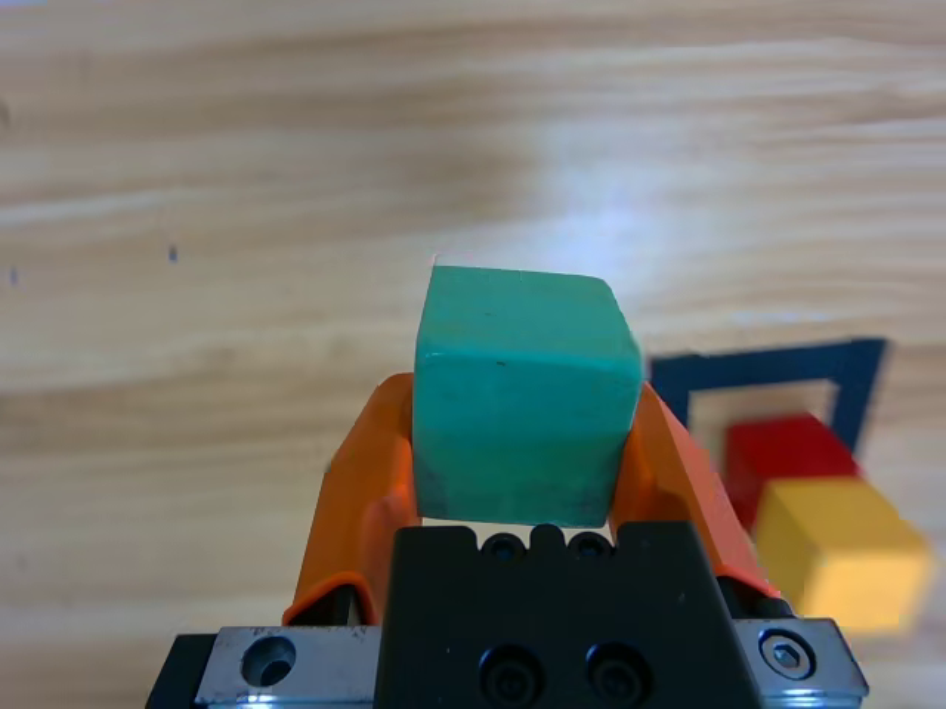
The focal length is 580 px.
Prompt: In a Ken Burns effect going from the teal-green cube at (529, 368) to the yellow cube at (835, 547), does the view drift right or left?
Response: right

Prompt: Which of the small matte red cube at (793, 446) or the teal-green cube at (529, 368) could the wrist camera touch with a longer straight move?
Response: the small matte red cube

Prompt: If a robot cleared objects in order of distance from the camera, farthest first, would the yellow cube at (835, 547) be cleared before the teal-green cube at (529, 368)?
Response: yes

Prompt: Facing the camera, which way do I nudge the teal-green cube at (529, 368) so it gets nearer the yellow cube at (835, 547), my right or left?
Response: left

